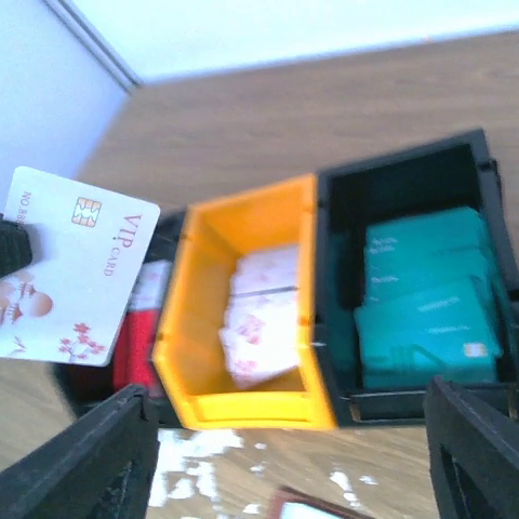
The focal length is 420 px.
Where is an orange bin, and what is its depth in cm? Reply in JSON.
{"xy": [228, 227], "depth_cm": 38.3}
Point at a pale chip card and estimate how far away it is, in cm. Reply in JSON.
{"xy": [57, 308], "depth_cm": 18.2}
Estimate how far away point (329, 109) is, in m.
0.48
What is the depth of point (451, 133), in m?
0.39
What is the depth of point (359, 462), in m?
0.28
